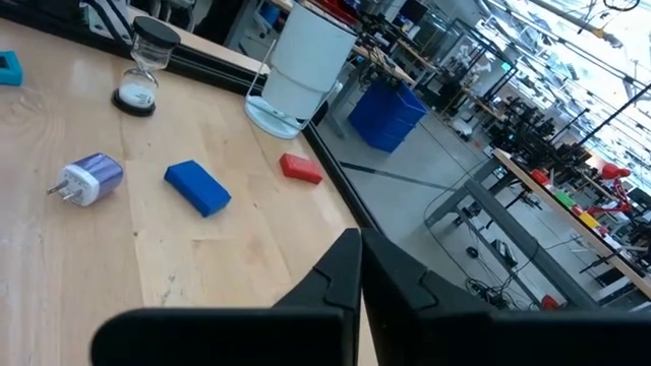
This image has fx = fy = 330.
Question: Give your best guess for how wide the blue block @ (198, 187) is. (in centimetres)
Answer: 3.6cm

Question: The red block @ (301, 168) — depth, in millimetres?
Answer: 483mm

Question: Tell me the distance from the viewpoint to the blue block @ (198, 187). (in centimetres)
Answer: 33.4cm

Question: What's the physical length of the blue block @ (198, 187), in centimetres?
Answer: 6.6cm

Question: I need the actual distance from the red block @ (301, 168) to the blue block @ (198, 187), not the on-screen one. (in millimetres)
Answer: 177mm

